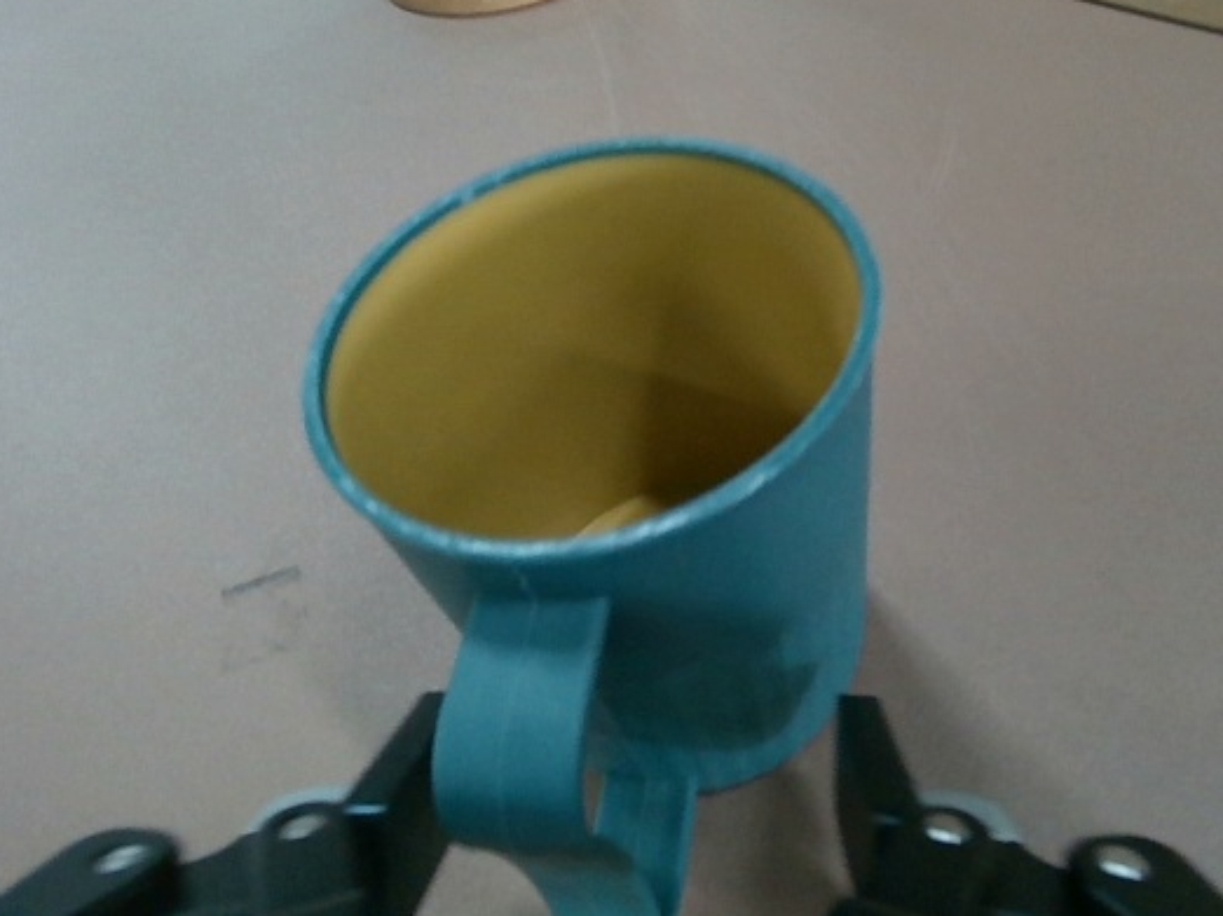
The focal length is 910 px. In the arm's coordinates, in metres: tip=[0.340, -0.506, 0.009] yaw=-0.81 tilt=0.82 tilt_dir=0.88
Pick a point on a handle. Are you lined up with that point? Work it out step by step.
Handle: pixel (514, 720)
Going straight down, the gripper lands at: (648, 767)
Gap right in the image ≈ -0.002 m
Gap up in the image ≈ -0.019 m, ignoring height (the point only appears above the landing spot because of the viewpoint)
Image right, in the arm's axes = (cos(yaw), sin(yaw)) = (cos(-0.81), sin(-0.81)) = (0.689, -0.724)
Image up, in the arm's axes = (-sin(yaw), cos(yaw)) = (0.724, 0.689)
Move = gap right × image right + gap up × image up = -0.002 × (0.689, -0.724) + (-0.019) × (0.724, 0.689) = (-0.015, -0.012) m
New position = tip + move = (0.340, -0.506) + (-0.015, -0.012) = (0.325, -0.518) m
Distance to move = √((-0.015)² + (-0.012)²) = 0.019 m
Lined up (within 0.02 m)? 0.019 < 0.02, so yes
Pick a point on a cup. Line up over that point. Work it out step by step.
Cup: pixel (586, 392)
Going straight down, the gripper lands at: (648, 767)
Gap right in the image ≈ -0.010 m
Gap up in the image ≈ 0.072 m
Image right, in the arm's axes = (cos(yaw), sin(yaw)) = (cos(-0.81), sin(-0.81)) = (0.689, -0.724)
Image up, in the arm's axes = (-sin(yaw), cos(yaw)) = (0.724, 0.689)
Move = gap right × image right + gap up × image up = -0.010 × (0.689, -0.724) + 0.072 × (0.724, 0.689) = (0.045, 0.057) m
New position = tip + move = (0.340, -0.506) + (0.045, 0.057) = (0.385, -0.449) m
Distance to move = √(0.045² + 0.057²) = 0.073 m
Lined up before moving (within 0.02 m)? 0.073 ≥ 0.02, so no
